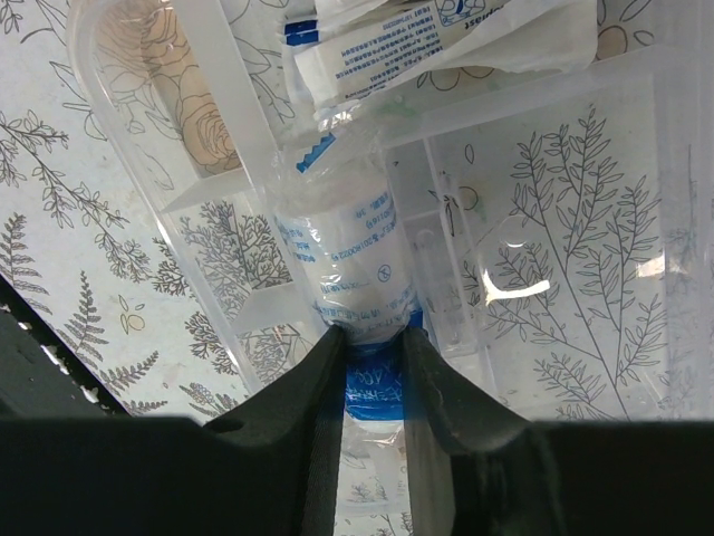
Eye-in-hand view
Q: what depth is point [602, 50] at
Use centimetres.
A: around 13.2 centimetres
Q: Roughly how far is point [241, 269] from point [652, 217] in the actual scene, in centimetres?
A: around 14.3 centimetres
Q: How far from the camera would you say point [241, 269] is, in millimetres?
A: around 181 millimetres
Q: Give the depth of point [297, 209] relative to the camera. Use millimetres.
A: around 122 millimetres
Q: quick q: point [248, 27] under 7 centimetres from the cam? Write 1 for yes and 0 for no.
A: 0
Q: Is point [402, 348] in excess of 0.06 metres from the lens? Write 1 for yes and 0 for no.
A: 1
